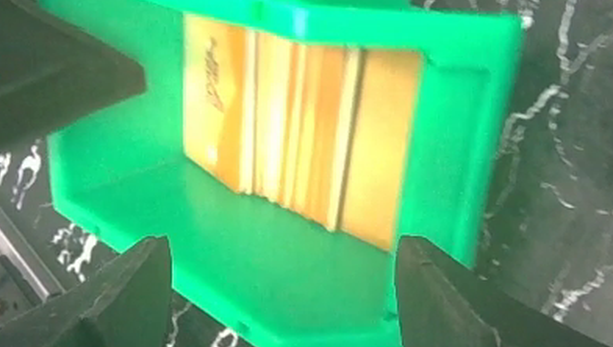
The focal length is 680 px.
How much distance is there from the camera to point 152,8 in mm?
300

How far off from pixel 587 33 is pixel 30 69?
0.209 m

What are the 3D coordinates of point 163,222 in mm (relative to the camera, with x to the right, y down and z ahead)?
(-61, 21, 289)

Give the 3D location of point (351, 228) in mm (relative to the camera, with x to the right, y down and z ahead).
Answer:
(18, 23, 285)

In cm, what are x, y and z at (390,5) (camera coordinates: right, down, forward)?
(2.8, -5.7, 23.0)

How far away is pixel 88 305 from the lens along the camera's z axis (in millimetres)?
102

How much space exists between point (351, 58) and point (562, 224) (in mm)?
102

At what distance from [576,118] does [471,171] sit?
6.3cm

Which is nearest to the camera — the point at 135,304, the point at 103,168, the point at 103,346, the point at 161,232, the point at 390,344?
the point at 103,346

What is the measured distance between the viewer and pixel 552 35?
25.5 centimetres

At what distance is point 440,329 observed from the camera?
102 mm

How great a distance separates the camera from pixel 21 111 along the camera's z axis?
261 mm

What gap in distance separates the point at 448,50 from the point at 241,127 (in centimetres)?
12.8

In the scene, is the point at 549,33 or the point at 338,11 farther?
the point at 549,33

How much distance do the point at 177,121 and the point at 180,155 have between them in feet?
0.060

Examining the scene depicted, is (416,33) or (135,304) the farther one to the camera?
(416,33)

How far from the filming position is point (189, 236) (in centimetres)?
28.1

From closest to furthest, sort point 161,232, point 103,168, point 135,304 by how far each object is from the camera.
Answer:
point 135,304 < point 161,232 < point 103,168

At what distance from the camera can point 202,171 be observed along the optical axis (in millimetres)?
327

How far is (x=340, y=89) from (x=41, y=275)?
0.327 m

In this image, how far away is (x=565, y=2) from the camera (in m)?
0.251

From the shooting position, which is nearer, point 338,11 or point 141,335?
point 141,335

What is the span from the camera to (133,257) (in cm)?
12.9
